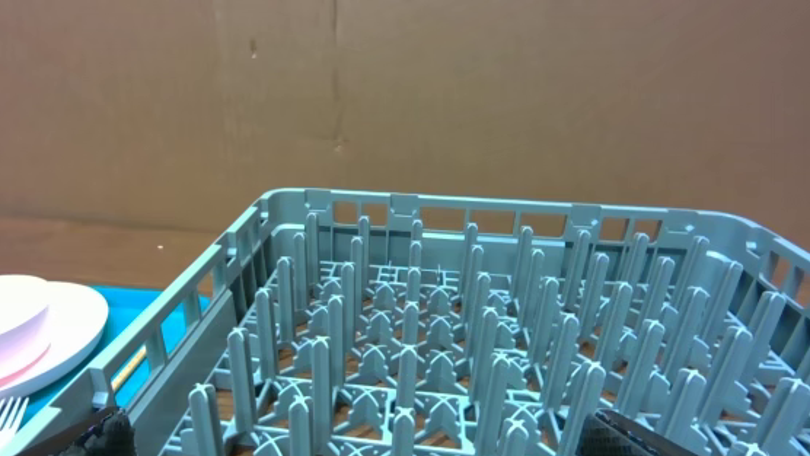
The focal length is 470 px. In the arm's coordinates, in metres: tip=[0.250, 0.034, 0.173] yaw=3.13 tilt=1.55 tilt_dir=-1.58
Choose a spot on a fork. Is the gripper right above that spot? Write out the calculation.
Fork: at (6, 408)
Spot straight below the gripper: below the picture
Error right in the picture ≈ -0.248 m
Error up in the picture ≈ 0.181 m
Picture right, in the arm's axes = (cos(yaw), sin(yaw)) = (cos(3.13), sin(3.13)) = (-1.000, 0.012)
Picture up, in the arm's axes = (-sin(yaw), cos(yaw)) = (-0.012, -1.000)
Move = error right × picture right + error up × picture up = -0.248 × (-1.000, 0.012) + 0.181 × (-0.012, -1.000) = (0.246, -0.184) m
Goal = tip + move = (0.250, 0.034) + (0.246, -0.184) = (0.496, -0.150) m
Length of the move = √(0.246² + (-0.184)²) = 0.307 m
Lined up (within 0.02 m)? 0.307 ≥ 0.02, so no
